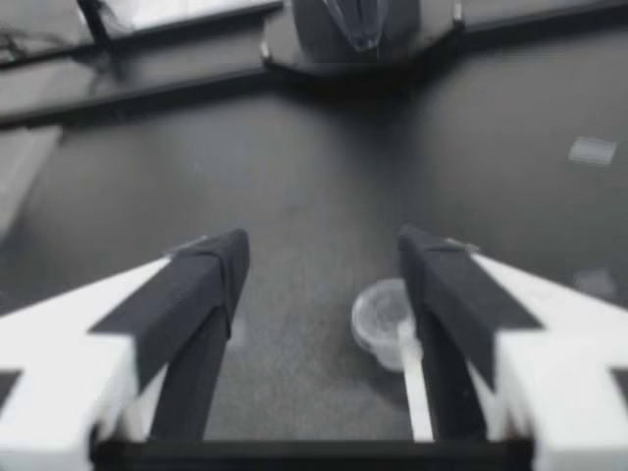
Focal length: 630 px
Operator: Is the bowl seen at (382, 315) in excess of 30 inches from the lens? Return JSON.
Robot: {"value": false}
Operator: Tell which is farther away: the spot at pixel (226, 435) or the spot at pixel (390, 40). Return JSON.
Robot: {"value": "spot at pixel (390, 40)"}
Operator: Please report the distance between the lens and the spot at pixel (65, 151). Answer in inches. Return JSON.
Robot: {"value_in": 24.6}
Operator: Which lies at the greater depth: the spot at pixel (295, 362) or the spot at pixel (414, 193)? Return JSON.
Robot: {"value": "spot at pixel (414, 193)"}
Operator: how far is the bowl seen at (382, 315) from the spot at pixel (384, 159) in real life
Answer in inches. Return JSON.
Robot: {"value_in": 7.9}
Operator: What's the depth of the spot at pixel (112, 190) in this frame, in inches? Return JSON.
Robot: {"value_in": 21.5}
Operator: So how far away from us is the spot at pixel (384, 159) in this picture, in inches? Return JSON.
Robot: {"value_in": 19.7}
